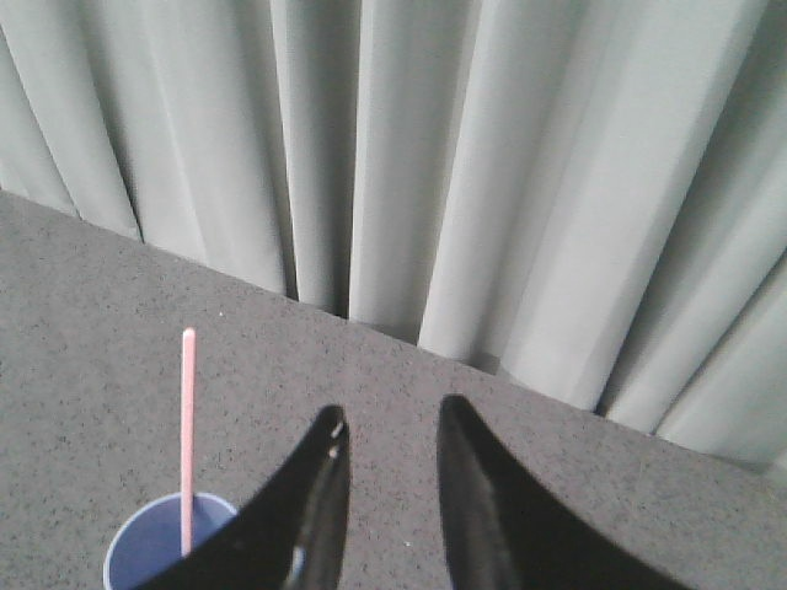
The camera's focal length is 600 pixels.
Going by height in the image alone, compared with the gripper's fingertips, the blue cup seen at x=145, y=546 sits lower.
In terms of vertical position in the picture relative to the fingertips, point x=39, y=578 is further down.
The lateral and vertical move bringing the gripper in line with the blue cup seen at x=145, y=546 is 15.1 centimeters left and 20.7 centimeters down.
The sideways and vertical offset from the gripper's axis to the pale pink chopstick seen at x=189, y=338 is 11.7 centimeters left and 8.0 centimeters down.
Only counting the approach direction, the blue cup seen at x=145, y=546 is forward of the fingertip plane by 18.8 centimeters.
